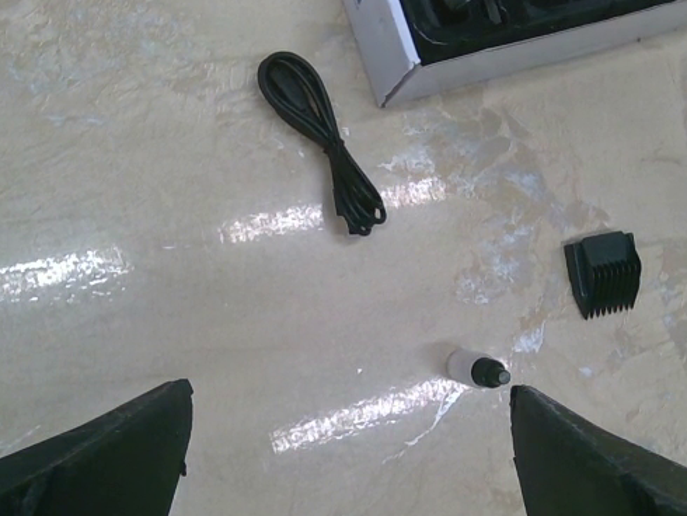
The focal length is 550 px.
(1) In the photo, does the square black comb guard appear to the left of the hand? Yes or no?
Solution: no
(2) In the photo, does the white box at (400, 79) appear to the left of the hand? Yes or no?
Solution: no
(3) In the photo, does the black cap appear to the left of the hand? Yes or no?
Solution: no
(4) Suppose you drive the end effector forward by 200 mm. Would you still come up short of the black cap? Yes or no?
Solution: no
